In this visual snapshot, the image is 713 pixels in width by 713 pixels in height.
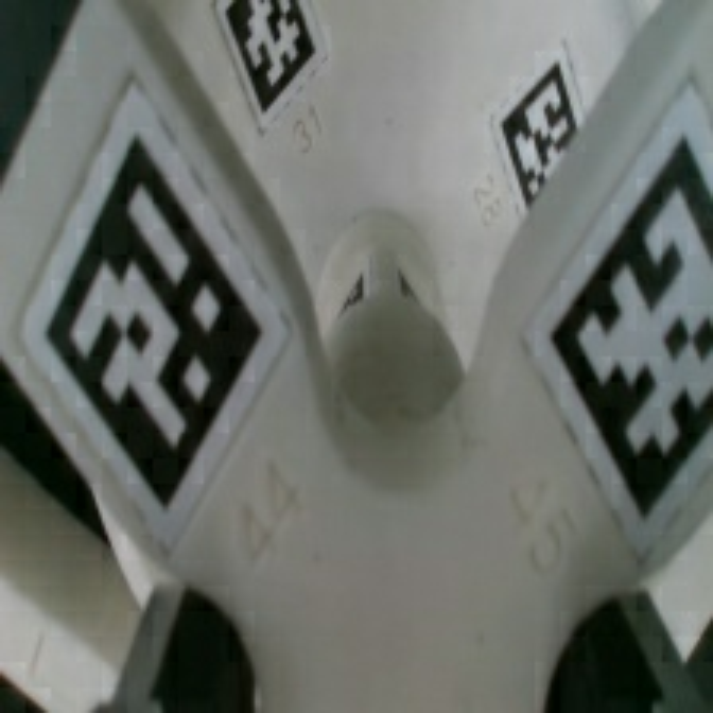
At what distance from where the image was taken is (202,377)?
0.203ft

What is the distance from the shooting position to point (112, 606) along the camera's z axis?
186 millimetres

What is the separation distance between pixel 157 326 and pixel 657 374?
6.1cm

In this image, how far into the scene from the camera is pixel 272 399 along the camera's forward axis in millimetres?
63

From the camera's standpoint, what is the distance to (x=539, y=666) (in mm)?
71

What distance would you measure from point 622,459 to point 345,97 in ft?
0.391

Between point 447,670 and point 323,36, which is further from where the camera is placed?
point 323,36

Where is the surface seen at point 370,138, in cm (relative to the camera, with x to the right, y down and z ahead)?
(0.3, -3.9, 16.6)

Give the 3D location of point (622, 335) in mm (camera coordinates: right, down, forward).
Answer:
(32, -1, 61)

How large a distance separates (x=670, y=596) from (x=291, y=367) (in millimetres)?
164

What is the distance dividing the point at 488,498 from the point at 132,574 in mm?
157

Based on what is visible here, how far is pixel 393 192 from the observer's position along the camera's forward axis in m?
0.169

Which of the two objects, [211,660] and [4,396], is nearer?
[211,660]

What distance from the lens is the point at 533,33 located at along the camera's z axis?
0.524 ft

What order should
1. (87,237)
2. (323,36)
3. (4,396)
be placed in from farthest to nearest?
(4,396), (323,36), (87,237)

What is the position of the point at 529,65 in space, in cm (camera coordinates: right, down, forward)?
(5.4, -5.1, 16.2)

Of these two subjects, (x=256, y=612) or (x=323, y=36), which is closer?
(x=256, y=612)

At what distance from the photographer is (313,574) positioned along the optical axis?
68mm

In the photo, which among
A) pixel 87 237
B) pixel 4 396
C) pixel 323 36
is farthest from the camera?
pixel 4 396

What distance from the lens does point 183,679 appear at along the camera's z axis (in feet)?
0.217

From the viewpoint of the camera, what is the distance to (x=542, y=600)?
6.9 cm

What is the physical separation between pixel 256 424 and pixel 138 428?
0.015 meters
